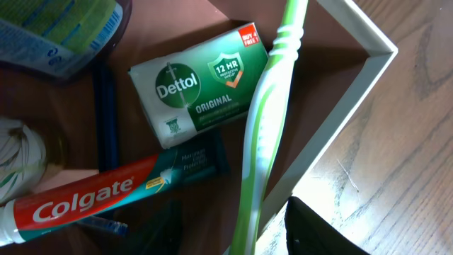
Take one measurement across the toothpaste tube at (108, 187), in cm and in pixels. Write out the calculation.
Real size ≈ 2.1 cm
Endpoints: (103, 173), (115, 207)
Size in the image = sqrt((115 - 103)^2 + (207 - 173)^2) = 36 px
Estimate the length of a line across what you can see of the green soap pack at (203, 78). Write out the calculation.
Real size ≈ 5.0 cm
Endpoints: (191, 48), (221, 122)
Size in the image = sqrt((221 - 191)^2 + (122 - 48)^2) = 80 px
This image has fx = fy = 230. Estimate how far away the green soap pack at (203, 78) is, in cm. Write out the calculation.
Depth = focal length * real size / size in the image = 230 * 5.0 / 80 = 14.4 cm
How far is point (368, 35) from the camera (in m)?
0.092
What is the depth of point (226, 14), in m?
0.166
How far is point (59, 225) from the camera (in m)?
0.116
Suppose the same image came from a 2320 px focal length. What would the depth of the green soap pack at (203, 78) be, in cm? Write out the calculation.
Depth = focal length * real size / size in the image = 2320 * 5.0 / 80 = 145.0 cm
